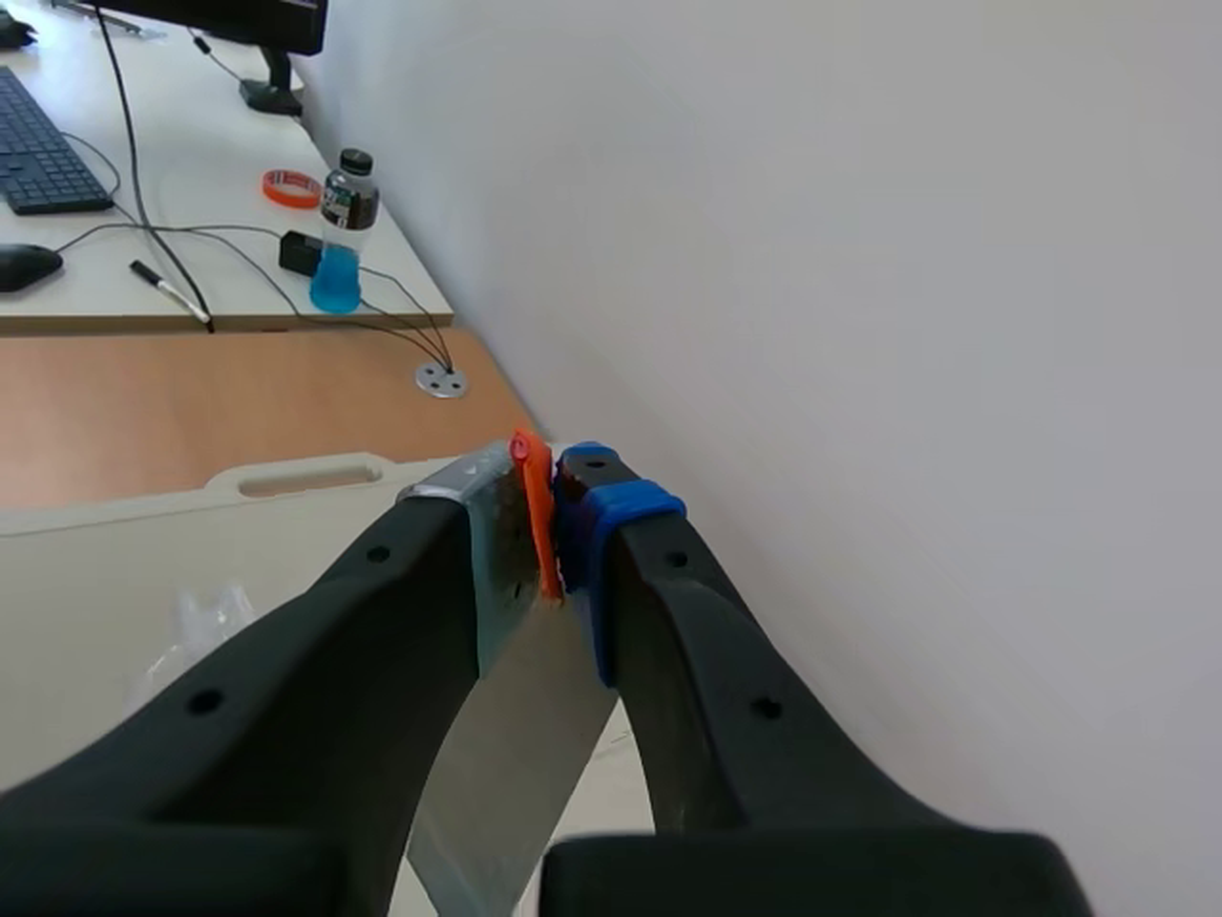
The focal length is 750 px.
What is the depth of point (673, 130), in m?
0.771
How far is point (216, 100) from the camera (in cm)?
134.5
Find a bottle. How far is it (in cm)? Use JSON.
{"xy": [350, 191], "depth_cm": 92.7}
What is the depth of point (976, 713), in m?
0.601
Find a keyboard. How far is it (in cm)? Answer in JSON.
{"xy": [44, 176], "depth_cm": 99.1}
